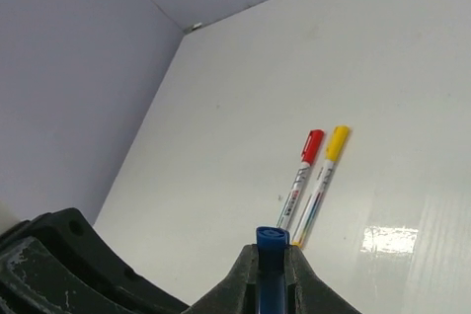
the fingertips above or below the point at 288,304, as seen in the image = above
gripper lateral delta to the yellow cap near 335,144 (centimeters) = 6.3 right
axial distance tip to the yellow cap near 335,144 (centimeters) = 22.4
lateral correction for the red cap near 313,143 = right
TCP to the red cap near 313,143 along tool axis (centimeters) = 24.0
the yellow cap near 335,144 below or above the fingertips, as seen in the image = above
